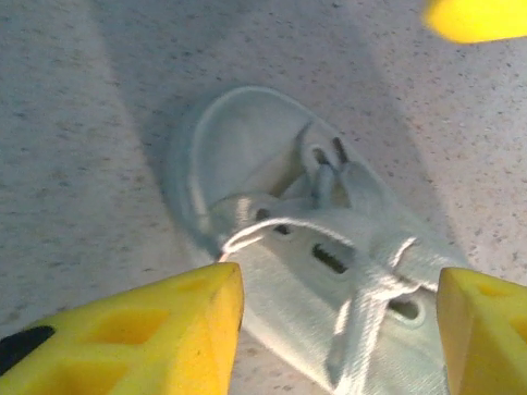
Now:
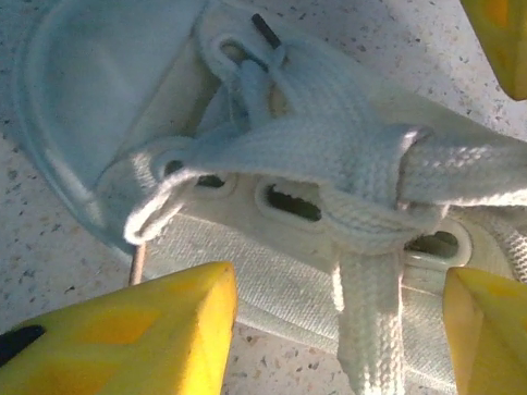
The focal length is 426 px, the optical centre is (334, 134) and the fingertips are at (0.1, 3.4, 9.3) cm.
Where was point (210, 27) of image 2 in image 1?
[310, 137]
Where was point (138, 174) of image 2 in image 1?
[238, 210]
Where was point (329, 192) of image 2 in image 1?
[360, 255]
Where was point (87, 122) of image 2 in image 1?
[221, 168]
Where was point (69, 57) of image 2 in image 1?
[224, 126]
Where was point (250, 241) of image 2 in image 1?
[292, 274]
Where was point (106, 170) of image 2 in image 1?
[220, 200]
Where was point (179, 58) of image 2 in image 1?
[285, 148]
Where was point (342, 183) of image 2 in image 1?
[368, 252]
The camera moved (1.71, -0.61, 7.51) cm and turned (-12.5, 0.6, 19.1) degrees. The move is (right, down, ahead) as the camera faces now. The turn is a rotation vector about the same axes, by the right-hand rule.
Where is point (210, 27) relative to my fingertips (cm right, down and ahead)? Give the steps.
Same point in image 1: (310, 137)
Lens distortion: small
Without the rotation = (310, 137) rotated by (12.5, -0.6, -19.1) degrees = (292, 53)
Shift in x = 292 - 210 = 82 px
Pixels from centre = 292 - 334 = -42 px
Depth = (focal length × move right - pixels from centre × move ahead) / shift = (426 × 1.71 - (-42) × 7.51) / 82 = (728.46 - (-315.42)) / 82 = 1043.88 / 82 = 12.7 cm
Right of the camera = (x - centre x) × depth / focal length = (210 - 334) × 12.7 / 426 = -3.7 cm
Down from the camera = (y - centre y) × depth / focal length = (27 - 134) × 12.7 / 426 = -3.2 cm
Offset = (right, down, depth) - fingertips = (-3.7, -3.2, 12.7) - (0.1, 3.4, 9.3) = (-3.8, -6.6, 3.4) cm
Between the fingers? no
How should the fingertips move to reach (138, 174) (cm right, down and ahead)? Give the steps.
Same point in image 1: (238, 210)
Lens distortion: small
Without the rotation = (238, 210) rotated by (12.5, -0.6, -19.1) degrees = (250, 145)
Shift in x = 250 - 138 = 112 px
Pixels from centre = 250 - 334 = -84 px
Depth = (focal length × move right - pixels from centre × move ahead) / shift = (426 × 1.71 - (-84) × 7.51) / 112 = (728.46 - (-630.84)) / 112 = 1359.3 / 112 = 12.1 cm
Right of the camera = (x - centre x) × depth / focal length = (138 - 334) × 12.1 / 426 = -5.6 cm
Down from the camera = (y - centre y) × depth / focal length = (174 - 134) × 12.1 / 426 = 1.1 cm
Offset = (right, down, depth) - fingertips = (-5.6, 1.1, 12.1) - (0.1, 3.4, 9.3) = (-5.7, -2.3, 2.8) cm
Between the fingers? no
